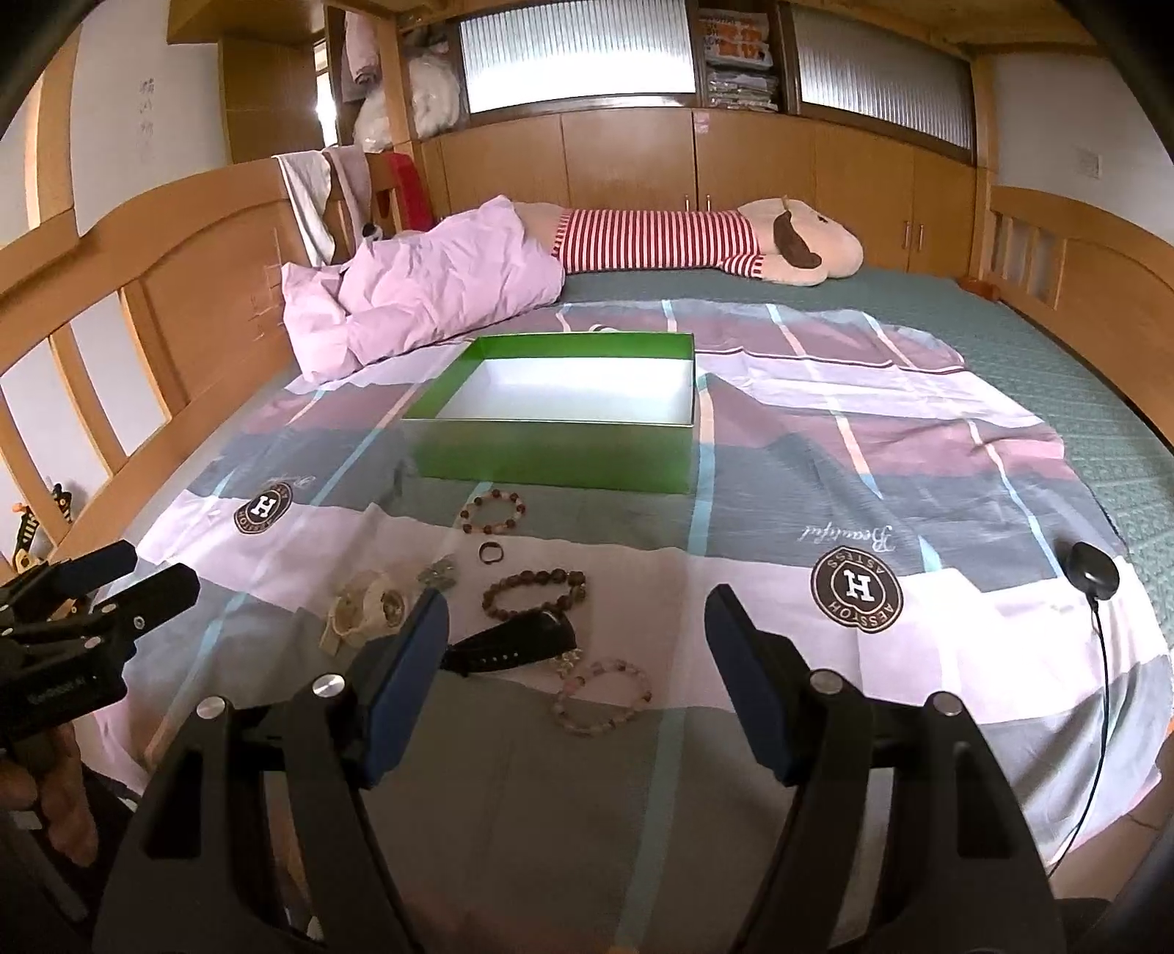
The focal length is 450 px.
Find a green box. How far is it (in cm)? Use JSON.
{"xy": [556, 382], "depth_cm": 56.6}
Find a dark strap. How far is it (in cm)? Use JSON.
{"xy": [536, 634], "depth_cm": 26.8}
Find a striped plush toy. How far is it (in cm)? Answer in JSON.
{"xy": [776, 240], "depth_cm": 90.9}
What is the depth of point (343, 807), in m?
0.04
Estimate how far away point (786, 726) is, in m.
0.07
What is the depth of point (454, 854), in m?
0.17
